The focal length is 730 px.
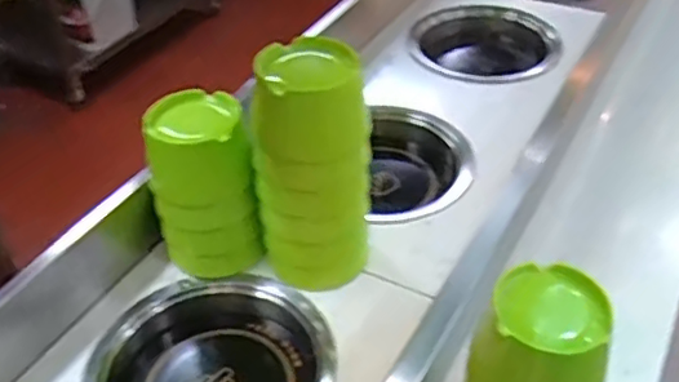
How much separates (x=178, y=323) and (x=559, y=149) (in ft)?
2.457

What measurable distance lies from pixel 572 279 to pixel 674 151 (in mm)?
699

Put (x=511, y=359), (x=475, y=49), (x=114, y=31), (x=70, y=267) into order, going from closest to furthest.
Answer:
(x=511, y=359) < (x=70, y=267) < (x=475, y=49) < (x=114, y=31)

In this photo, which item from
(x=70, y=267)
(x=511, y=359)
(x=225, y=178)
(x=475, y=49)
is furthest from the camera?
(x=475, y=49)

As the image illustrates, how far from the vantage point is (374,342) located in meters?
0.726

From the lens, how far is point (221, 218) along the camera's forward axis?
721 millimetres

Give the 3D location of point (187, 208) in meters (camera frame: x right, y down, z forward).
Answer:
(-0.149, 0.017, 0.713)

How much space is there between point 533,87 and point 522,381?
0.645 metres

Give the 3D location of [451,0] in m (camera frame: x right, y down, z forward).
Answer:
(0.187, -0.318, 1.215)

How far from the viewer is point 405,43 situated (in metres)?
1.088

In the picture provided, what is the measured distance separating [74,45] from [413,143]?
167.5 centimetres

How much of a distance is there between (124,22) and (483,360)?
2099 millimetres

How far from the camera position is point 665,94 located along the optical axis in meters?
1.196

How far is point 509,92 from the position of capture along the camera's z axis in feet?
3.651

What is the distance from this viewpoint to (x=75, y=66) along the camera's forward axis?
2349 mm

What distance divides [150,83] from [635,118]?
4.558ft

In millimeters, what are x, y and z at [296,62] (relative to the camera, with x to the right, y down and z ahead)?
(-39, -115, 649)

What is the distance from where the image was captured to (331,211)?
69.2 centimetres

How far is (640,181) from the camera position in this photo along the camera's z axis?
1209mm

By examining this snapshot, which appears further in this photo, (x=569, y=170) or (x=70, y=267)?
(x=569, y=170)

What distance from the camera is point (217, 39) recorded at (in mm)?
2217

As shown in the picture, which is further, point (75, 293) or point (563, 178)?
point (563, 178)

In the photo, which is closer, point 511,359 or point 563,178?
point 511,359
